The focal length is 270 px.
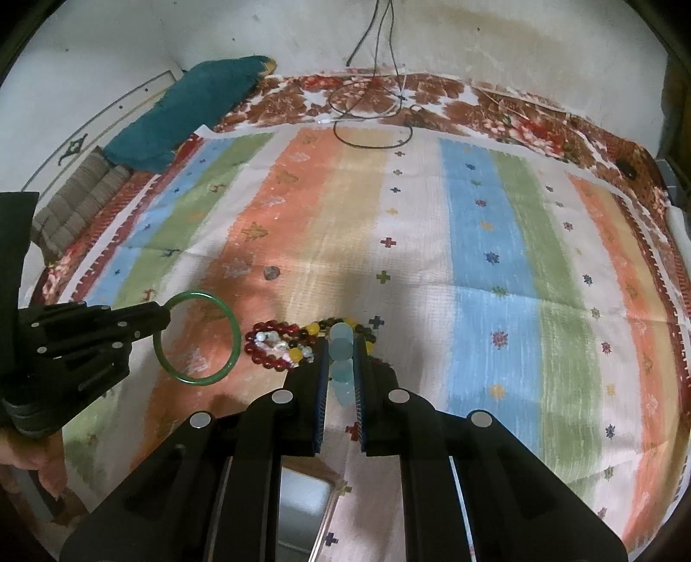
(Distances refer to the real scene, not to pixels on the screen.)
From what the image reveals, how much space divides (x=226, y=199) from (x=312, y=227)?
0.186m

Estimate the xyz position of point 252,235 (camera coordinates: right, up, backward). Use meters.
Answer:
(-0.132, 0.068, -0.364)

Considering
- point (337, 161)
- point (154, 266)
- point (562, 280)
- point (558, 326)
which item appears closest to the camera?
point (558, 326)

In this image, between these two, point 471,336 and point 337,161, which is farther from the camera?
point 337,161

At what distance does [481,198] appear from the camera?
1.253ft

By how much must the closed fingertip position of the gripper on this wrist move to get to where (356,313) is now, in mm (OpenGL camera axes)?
(11, 4, -158)

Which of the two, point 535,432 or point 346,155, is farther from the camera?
point 346,155

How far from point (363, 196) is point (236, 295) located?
0.236 metres

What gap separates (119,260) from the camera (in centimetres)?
37.1

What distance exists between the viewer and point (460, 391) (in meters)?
0.227

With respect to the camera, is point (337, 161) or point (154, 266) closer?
point (154, 266)

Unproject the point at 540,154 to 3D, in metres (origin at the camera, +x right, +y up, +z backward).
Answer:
(0.493, 0.323, -0.476)

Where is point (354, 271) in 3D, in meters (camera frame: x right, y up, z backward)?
(0.012, 0.014, -0.317)

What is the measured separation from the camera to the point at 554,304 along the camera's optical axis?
10.45 inches

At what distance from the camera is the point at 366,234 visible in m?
0.349

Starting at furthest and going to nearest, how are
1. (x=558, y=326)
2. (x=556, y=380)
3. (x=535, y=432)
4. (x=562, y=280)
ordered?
(x=562, y=280) → (x=558, y=326) → (x=556, y=380) → (x=535, y=432)

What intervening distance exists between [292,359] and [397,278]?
149mm

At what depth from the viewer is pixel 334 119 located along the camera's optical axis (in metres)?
0.567

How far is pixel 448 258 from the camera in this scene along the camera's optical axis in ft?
1.038

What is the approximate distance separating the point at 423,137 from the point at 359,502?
0.627 metres

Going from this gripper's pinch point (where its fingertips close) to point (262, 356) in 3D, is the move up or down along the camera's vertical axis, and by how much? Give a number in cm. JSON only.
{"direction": "down", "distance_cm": 4.0}

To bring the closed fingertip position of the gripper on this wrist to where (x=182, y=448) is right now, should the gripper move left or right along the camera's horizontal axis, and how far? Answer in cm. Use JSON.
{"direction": "left", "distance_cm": 4.1}

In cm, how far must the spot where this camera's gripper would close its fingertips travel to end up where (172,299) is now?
14.4

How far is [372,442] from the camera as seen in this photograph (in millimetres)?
63

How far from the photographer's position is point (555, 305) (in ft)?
0.866

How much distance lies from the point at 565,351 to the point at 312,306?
0.314 m

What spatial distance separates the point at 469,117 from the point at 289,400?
2.491 ft
